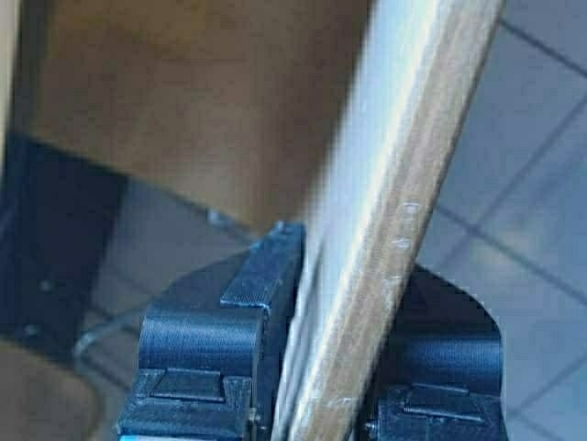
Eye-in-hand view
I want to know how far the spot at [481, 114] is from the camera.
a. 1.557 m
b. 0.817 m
b
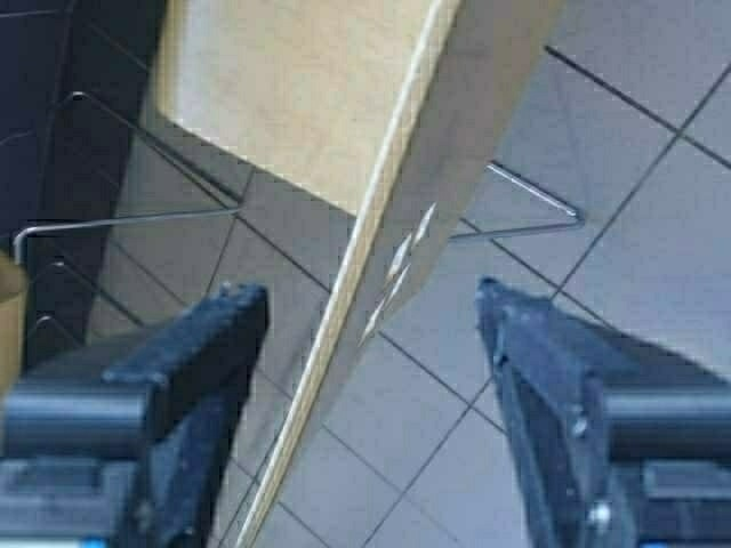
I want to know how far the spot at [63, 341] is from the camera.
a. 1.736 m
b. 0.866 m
a
